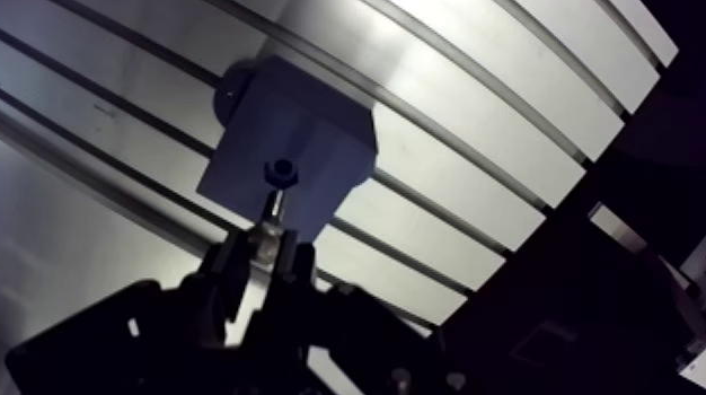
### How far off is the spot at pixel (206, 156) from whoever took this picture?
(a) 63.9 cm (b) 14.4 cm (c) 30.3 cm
c

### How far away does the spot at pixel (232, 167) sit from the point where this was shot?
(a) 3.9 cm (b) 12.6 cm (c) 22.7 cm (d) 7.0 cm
c

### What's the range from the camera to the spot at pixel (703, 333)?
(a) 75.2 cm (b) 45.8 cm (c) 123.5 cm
c

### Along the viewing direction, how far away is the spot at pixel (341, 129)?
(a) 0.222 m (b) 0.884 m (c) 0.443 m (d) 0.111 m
a

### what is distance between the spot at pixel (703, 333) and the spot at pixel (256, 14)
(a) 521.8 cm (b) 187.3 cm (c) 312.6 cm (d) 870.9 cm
b

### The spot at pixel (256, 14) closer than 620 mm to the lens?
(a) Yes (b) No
a

